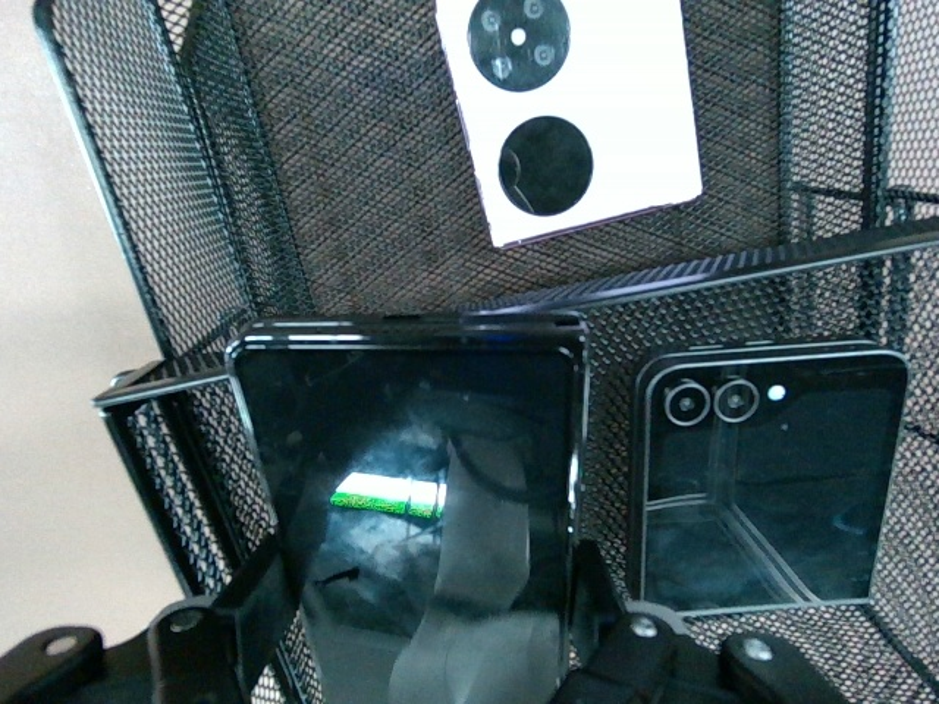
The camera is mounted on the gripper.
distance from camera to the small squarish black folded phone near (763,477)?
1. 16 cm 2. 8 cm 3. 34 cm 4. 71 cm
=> 1
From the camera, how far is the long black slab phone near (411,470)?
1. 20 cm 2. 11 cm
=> 2
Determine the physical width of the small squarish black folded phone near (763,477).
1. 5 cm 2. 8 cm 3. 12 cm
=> 2
